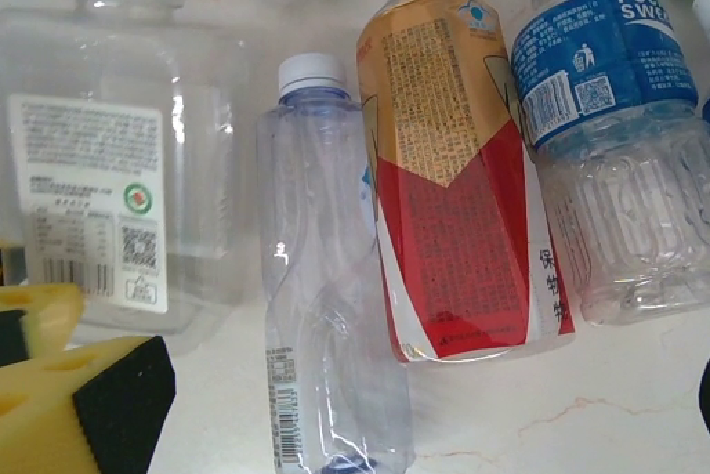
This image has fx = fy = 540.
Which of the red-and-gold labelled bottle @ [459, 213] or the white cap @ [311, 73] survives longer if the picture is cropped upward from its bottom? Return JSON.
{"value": "the white cap"}
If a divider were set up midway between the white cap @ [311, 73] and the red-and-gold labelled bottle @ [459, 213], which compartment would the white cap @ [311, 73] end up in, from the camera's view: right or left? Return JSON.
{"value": "left"}
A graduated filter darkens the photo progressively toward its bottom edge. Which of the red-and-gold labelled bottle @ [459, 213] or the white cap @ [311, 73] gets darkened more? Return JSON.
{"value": "the red-and-gold labelled bottle"}
